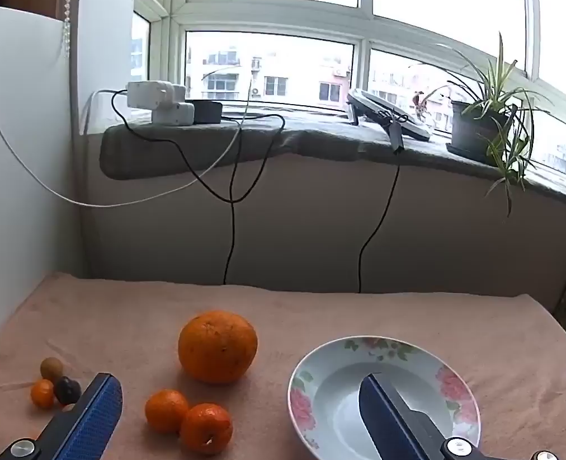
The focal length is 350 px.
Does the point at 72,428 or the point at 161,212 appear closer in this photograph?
the point at 72,428

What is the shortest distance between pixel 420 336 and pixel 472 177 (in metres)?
0.352

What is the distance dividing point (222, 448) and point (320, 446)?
0.076 metres

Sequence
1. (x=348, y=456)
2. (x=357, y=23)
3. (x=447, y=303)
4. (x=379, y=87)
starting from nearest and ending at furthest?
(x=348, y=456) < (x=447, y=303) < (x=357, y=23) < (x=379, y=87)

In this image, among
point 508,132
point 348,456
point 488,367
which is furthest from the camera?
point 508,132

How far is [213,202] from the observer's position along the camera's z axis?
21.25 inches

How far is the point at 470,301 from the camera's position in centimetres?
47.7

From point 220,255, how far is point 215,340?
29.8cm

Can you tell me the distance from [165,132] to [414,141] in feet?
1.649

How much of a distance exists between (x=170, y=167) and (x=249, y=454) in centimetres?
42.8

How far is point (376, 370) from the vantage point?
0.312 metres

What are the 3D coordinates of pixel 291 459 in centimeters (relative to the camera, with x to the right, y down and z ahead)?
(1.1, 17.6, 22.4)

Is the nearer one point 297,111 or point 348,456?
point 348,456

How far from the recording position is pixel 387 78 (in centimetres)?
124.1

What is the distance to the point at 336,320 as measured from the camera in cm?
40.5

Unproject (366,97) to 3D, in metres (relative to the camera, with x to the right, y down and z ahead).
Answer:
(0.223, -0.352, 0.847)

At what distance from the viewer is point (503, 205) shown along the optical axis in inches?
23.63

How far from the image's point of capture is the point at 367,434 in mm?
248

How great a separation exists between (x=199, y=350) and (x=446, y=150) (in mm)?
642

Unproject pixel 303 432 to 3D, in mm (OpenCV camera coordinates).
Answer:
(18, 145, 218)

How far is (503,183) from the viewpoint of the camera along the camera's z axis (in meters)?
0.583

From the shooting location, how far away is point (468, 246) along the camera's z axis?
24.41 inches

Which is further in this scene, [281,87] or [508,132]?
[281,87]
